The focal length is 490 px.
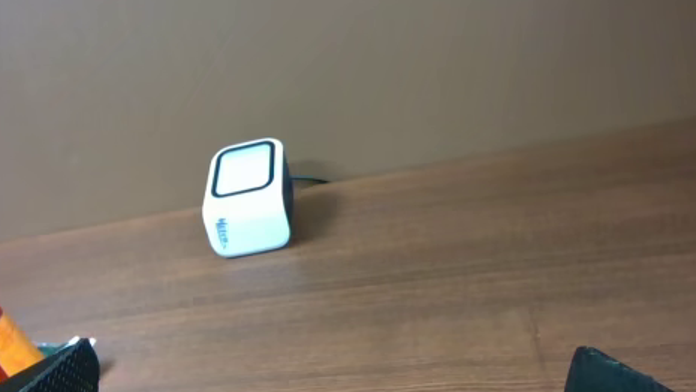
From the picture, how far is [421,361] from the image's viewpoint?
337mm

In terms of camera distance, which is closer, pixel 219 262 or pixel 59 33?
pixel 219 262

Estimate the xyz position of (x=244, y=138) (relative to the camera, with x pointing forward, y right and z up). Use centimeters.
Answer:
(62.5, -13.4, 7.5)

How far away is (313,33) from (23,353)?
42.4 cm

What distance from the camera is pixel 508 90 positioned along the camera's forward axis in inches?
22.65

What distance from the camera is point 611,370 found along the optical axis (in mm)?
83

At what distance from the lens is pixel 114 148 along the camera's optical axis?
0.64 m

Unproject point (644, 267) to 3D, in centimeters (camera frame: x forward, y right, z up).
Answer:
(37.2, 22.3, -5.4)

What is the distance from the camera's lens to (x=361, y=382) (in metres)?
0.33

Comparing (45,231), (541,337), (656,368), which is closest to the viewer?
(656,368)

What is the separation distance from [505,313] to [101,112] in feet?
1.79

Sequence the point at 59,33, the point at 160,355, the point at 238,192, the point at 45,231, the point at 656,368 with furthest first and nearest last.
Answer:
the point at 45,231 → the point at 59,33 → the point at 238,192 → the point at 160,355 → the point at 656,368

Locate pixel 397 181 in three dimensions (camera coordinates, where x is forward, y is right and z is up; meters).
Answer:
(0.602, 0.060, 0.018)

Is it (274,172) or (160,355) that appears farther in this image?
(274,172)

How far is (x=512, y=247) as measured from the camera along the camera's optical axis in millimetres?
431

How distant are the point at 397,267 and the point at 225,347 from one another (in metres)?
0.16

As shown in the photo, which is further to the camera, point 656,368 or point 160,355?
point 160,355

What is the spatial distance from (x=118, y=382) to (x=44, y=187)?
1.383 feet

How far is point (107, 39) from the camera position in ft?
1.89

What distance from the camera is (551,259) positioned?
0.41m

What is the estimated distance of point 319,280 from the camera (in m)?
0.45

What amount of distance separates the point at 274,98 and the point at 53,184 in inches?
14.02

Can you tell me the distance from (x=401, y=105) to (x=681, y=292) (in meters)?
0.35
